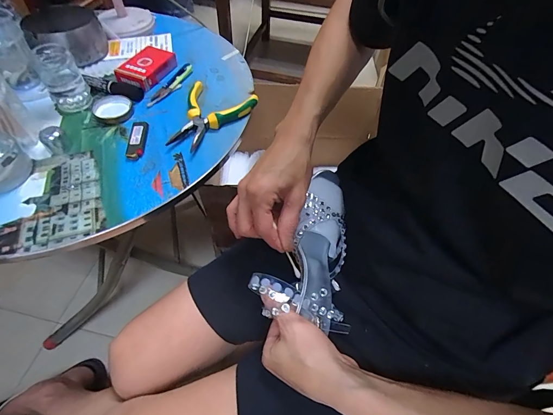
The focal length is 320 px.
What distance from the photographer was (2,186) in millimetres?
373

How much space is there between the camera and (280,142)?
371 millimetres

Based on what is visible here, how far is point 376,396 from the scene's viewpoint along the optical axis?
0.843ft

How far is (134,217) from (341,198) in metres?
0.256

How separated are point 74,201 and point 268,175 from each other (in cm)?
23.3

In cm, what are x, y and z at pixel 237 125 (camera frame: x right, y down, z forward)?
(-5.6, -11.9, 45.7)

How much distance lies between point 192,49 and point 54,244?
1.362 ft

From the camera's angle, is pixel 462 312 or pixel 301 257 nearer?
pixel 462 312

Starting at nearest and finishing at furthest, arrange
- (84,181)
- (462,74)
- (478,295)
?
(462,74) → (478,295) → (84,181)

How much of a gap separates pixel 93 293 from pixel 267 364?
676 millimetres

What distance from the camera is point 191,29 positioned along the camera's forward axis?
630 millimetres

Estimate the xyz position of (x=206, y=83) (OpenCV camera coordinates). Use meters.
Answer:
(-0.116, -0.206, 0.526)

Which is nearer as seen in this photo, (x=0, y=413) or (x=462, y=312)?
(x=462, y=312)

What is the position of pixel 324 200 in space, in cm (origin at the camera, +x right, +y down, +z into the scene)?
(6.4, -1.0, 41.9)

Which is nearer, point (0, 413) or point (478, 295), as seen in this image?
point (478, 295)

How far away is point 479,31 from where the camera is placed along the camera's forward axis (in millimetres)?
204

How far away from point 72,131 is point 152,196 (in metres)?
0.179

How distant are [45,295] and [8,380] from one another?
19.6 centimetres

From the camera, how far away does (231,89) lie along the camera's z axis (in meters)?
0.517

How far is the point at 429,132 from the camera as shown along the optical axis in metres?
0.267

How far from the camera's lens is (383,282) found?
349 mm

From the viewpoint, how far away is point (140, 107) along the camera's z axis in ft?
1.575

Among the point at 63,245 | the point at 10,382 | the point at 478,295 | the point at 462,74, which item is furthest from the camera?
the point at 10,382
